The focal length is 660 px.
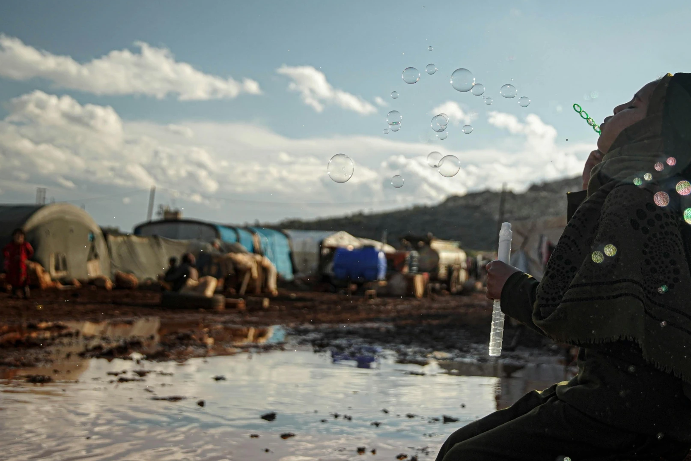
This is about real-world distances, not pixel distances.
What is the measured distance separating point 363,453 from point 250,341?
629 cm

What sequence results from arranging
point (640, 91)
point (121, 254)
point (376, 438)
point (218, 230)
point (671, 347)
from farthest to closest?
point (218, 230) → point (121, 254) → point (376, 438) → point (640, 91) → point (671, 347)

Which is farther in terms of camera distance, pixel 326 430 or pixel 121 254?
pixel 121 254

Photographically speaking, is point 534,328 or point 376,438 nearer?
point 534,328

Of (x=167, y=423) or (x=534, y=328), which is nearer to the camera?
(x=534, y=328)

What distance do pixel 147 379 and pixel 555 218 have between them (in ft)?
34.3

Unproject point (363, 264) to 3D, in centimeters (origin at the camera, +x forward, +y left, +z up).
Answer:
(2516, -71, -127)

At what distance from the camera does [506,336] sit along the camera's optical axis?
11507 millimetres

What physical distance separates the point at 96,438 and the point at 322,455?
4.67ft

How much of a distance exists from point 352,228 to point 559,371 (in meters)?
62.6

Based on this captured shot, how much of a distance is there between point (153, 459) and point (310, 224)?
7223cm

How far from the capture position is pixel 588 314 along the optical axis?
1632mm

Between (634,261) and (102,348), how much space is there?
782 centimetres

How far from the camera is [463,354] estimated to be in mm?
9700

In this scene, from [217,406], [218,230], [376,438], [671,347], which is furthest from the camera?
[218,230]

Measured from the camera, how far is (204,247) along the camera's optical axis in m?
23.3

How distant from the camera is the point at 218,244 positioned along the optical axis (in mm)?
23461

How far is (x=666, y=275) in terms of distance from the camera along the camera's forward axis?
5.44ft

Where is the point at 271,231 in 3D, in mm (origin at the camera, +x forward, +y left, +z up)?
(32970, 3602, -43)

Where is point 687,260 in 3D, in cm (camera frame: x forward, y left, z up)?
(172, -92, -8)

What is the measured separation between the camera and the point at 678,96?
1848 millimetres

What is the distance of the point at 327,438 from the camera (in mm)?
4574

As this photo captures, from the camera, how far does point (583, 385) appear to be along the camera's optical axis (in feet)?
5.78
